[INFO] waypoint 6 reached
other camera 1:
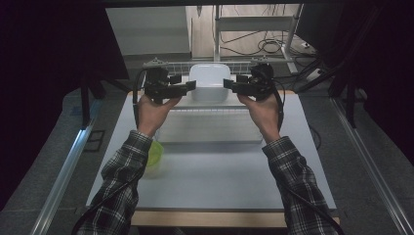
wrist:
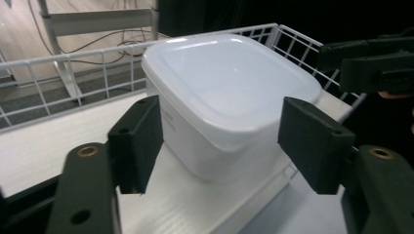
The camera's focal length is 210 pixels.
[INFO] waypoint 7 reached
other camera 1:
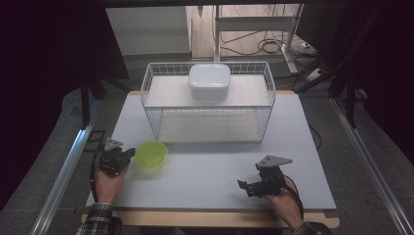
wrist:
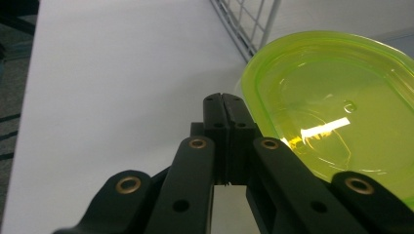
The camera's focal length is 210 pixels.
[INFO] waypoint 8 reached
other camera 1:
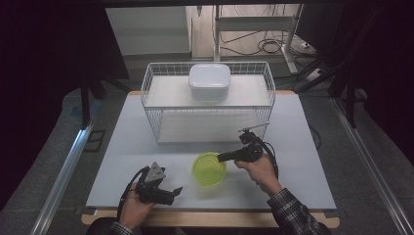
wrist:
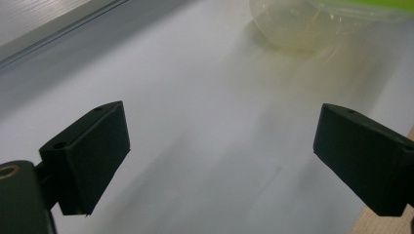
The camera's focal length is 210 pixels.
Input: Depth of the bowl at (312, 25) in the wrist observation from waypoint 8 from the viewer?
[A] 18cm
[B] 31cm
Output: A
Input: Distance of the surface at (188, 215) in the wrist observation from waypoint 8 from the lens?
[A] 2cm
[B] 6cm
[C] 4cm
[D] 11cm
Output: D
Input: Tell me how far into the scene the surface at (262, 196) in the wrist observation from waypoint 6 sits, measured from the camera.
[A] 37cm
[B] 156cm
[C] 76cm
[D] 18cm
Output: A
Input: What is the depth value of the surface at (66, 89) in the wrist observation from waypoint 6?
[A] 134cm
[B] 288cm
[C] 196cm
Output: A
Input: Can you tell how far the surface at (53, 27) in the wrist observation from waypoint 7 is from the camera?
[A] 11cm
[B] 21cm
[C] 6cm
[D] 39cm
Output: B
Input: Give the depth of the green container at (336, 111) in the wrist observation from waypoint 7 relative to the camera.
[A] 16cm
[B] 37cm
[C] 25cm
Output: A
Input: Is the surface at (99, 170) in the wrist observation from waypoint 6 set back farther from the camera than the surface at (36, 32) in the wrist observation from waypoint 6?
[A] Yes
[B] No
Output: B
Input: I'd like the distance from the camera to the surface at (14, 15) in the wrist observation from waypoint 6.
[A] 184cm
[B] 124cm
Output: A
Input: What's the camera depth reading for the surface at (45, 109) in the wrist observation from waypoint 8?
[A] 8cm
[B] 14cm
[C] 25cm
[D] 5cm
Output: B
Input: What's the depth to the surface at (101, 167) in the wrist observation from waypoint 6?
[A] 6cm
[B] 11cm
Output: A
